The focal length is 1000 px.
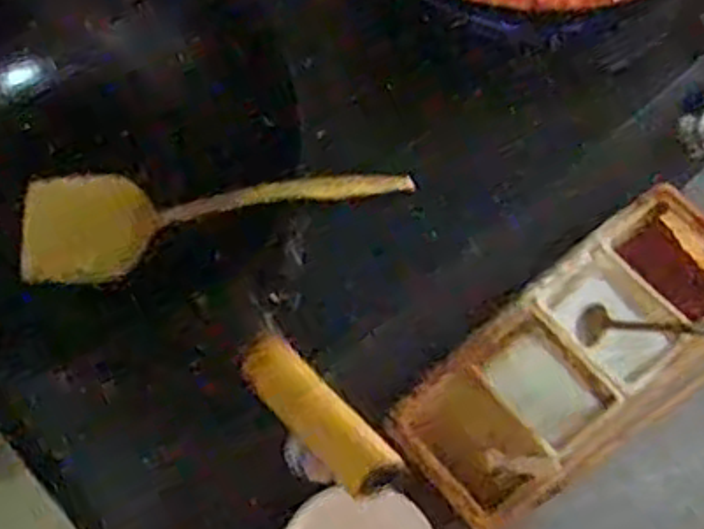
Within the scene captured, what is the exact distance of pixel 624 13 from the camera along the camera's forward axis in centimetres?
76.8

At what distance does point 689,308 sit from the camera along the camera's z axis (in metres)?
0.791

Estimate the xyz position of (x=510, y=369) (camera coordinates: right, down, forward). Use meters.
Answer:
(0.122, 0.081, 0.757)

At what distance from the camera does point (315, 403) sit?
596 millimetres

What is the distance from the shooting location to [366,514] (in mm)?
741

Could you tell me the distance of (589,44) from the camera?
2.558ft

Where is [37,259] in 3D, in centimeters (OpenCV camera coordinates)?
(-21.8, -0.3, 73.3)

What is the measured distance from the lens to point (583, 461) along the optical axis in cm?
74.9

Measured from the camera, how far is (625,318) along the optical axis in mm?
778

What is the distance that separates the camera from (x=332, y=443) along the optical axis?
1.938 ft

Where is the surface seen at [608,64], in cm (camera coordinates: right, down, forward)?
(20.8, -16.1, 79.4)

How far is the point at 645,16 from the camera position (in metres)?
0.770
